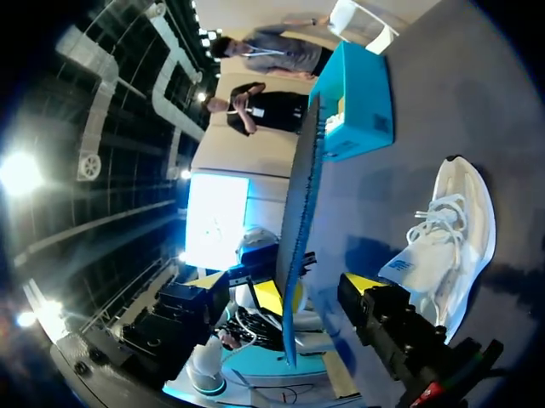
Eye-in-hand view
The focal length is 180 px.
<question>How far away from the viewer does the point at [201, 189] sit? No need to be exact.</question>
<answer>Roughly 178 centimetres.</answer>
<question>Tell me how far into the scene the point at [137, 267] sits, measured from the camera. No need to be exact.</question>
<answer>Roughly 398 centimetres.</answer>
<question>In this picture, how far from the camera is the point at [352, 135]? No need to be exact.</question>
<answer>Roughly 38 centimetres.</answer>
<question>Which of the point at [397, 159] and the point at [309, 258] is at the greater distance from the camera?</question>
<answer>The point at [397, 159].</answer>
